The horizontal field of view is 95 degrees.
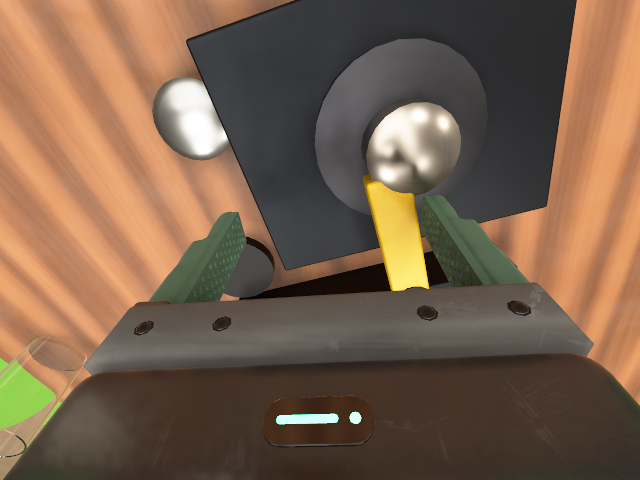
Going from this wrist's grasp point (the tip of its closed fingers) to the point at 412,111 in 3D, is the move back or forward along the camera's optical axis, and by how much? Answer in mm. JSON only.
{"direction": "back", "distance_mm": 27}

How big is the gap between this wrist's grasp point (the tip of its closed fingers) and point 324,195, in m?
0.042

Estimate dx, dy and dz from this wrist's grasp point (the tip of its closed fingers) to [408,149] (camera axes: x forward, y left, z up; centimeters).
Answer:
(-2.2, -3.7, 3.2)

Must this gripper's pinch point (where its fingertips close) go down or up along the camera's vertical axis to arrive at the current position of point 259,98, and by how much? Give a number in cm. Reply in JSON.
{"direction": "up", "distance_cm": 7.0}

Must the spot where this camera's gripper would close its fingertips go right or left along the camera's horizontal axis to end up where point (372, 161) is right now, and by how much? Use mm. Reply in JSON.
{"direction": "right", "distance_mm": 21}

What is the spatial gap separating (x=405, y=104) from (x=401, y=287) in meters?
0.111

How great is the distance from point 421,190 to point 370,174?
0.096ft

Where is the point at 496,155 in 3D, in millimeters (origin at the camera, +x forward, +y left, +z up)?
(189, -114, 55)

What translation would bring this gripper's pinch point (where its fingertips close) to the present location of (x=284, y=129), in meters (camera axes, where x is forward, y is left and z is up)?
(0.014, 0.027, 0.056)

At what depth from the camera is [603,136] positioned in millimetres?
244

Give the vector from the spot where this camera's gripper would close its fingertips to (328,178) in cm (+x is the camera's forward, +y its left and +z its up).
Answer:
(1.7, 0.0, 2.7)

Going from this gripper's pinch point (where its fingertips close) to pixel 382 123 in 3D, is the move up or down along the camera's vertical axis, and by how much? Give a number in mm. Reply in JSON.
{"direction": "up", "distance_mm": 44}

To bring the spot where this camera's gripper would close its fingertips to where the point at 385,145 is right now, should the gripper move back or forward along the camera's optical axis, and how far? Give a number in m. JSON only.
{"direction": "back", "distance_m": 0.022}

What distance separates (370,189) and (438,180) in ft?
0.118

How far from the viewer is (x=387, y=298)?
2.94 inches

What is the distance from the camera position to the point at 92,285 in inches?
12.27

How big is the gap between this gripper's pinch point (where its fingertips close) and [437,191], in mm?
75

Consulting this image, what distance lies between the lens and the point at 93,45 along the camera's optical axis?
20.1 centimetres

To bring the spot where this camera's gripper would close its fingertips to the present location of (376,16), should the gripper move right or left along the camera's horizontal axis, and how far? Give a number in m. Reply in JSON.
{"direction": "right", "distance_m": 0.023}

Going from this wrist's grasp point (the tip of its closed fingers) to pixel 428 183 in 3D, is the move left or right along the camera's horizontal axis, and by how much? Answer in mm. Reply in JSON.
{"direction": "right", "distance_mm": 51}
